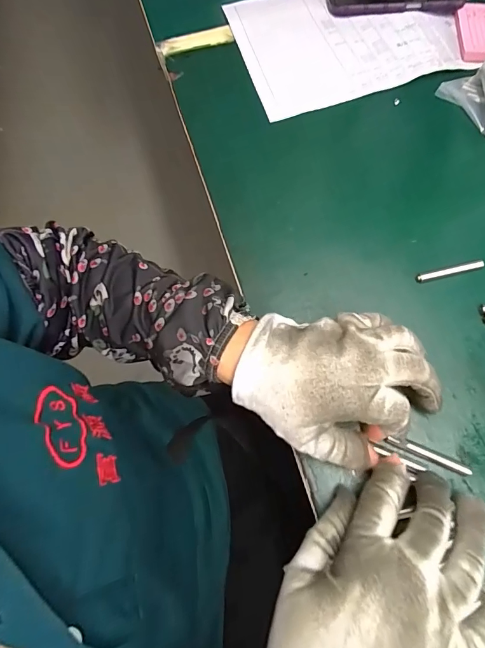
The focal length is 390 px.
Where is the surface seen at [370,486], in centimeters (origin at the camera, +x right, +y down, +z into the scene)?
(8.0, 9.5, 25.1)

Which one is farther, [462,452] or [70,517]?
[462,452]

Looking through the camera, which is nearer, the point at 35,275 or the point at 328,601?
the point at 328,601

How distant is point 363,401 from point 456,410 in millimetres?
93

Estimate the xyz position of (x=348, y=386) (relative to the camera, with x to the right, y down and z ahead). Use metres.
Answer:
(0.066, 0.035, 0.240)

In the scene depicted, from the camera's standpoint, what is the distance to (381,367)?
24.5 centimetres

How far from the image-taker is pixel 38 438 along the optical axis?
230 mm

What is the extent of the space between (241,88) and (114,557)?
425 mm

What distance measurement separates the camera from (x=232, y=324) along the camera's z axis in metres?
0.272

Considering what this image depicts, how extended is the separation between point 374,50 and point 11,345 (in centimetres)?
45.8

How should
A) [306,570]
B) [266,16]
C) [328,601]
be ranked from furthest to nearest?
[266,16], [306,570], [328,601]

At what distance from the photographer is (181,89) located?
16.51 inches

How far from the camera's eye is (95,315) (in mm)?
303

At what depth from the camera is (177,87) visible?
42.1 cm

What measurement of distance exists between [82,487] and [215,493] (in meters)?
0.212

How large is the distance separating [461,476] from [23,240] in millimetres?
336

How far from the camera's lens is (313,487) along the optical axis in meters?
0.284

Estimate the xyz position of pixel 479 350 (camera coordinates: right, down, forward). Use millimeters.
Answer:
(187, 19, 290)

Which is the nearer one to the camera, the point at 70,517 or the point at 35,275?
the point at 70,517

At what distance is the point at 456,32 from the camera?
396 mm

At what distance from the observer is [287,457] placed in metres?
0.527

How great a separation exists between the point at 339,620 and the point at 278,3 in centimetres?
61.4

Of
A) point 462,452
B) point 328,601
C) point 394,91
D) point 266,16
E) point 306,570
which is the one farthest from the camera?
point 266,16
